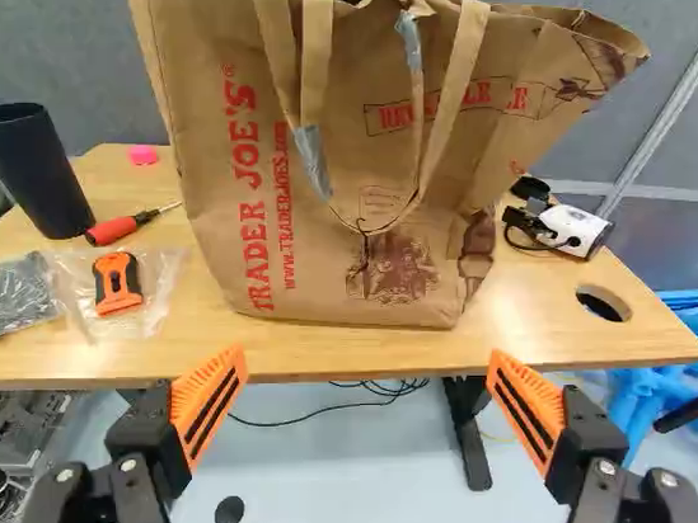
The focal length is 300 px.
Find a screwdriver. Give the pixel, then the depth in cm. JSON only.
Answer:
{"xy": [112, 230], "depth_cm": 47.5}

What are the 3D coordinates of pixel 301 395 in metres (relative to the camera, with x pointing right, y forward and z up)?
(-0.161, 1.025, -0.464)

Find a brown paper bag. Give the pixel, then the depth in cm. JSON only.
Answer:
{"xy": [411, 284], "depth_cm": 35.3}

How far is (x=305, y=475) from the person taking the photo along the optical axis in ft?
2.726

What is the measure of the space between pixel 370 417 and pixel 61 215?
2.964 ft

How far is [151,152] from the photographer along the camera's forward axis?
0.704 m

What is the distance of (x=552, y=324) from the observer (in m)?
0.379

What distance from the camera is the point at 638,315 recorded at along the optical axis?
0.393 metres

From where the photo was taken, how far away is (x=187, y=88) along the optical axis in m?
0.270

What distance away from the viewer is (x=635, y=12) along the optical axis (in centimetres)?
66.1

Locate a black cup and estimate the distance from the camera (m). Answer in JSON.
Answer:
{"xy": [31, 169], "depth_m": 0.414}

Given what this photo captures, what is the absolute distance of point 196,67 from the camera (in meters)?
0.265

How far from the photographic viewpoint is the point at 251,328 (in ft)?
1.206

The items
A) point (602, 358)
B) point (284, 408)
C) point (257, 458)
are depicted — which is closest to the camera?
point (602, 358)

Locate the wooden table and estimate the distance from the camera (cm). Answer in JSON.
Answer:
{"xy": [614, 343], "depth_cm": 35.6}

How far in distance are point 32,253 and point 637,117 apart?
1336 mm

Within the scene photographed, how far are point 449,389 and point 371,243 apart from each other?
89.1 cm

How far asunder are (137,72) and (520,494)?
1.461 metres

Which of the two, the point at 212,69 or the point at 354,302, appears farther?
the point at 354,302

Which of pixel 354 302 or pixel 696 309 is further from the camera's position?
pixel 696 309

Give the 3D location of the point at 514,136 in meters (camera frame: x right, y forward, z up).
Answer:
(0.151, 0.275, 0.113)
